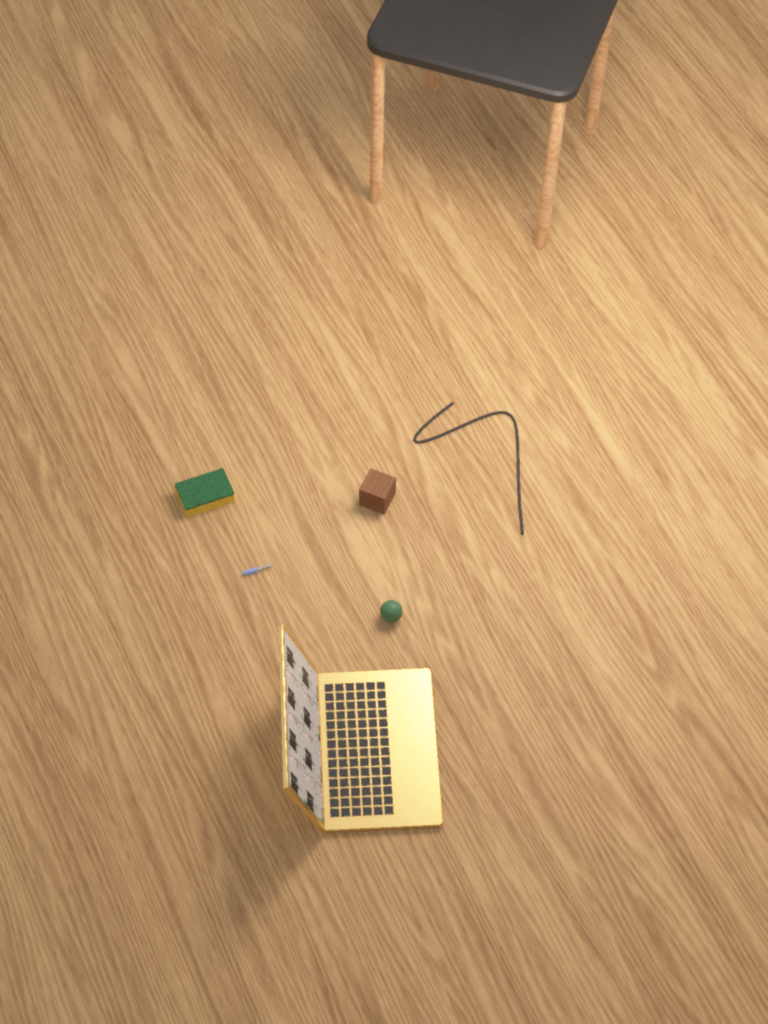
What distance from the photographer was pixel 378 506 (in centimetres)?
354.2

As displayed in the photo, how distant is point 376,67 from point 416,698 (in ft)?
4.215

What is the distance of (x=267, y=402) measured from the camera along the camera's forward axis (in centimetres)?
370.4

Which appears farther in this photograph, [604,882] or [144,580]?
[144,580]

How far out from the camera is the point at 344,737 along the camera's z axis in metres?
3.275

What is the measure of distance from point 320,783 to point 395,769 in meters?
0.138

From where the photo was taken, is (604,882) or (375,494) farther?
(375,494)

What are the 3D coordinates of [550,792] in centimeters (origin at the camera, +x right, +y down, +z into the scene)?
(29.5, 49.7, 323.5)

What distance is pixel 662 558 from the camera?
3511 mm

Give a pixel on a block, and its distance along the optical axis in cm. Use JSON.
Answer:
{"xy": [377, 491], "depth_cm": 352.0}

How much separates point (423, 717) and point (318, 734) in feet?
0.637

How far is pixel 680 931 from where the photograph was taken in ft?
10.160

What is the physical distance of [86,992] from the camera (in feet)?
9.918

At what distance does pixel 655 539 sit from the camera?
11.596ft

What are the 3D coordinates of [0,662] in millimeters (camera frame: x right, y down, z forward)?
(-706, 277, 3364)

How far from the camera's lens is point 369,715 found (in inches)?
129.92

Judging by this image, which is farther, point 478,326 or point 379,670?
point 478,326

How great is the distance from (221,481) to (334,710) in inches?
21.18
